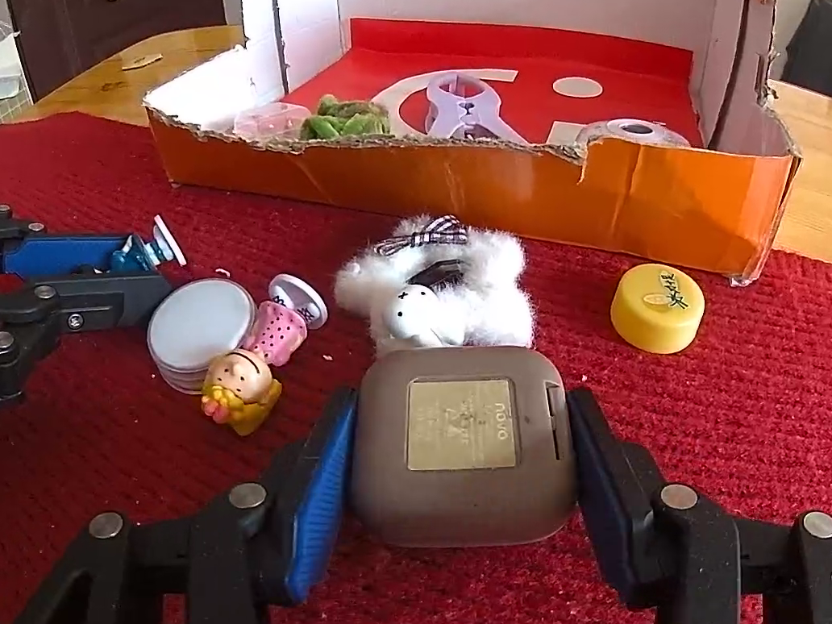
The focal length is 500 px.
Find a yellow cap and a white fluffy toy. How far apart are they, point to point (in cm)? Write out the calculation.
Yellow cap: at (657, 309), depth ≈ 13.6 cm
White fluffy toy: at (420, 265), depth ≈ 15.2 cm
Offset in the image plane ≈ 7.0 cm
Depth offset = 15.2 − 13.6 = 1.6 cm
Total distance = √(offset in the image plane² + depth offset²) = √(7.0² + 1.6²) = 7.2 cm
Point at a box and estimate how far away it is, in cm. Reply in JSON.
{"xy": [657, 25], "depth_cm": 27.4}
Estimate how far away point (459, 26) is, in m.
0.319
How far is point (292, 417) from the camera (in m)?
0.124
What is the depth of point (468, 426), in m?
0.098
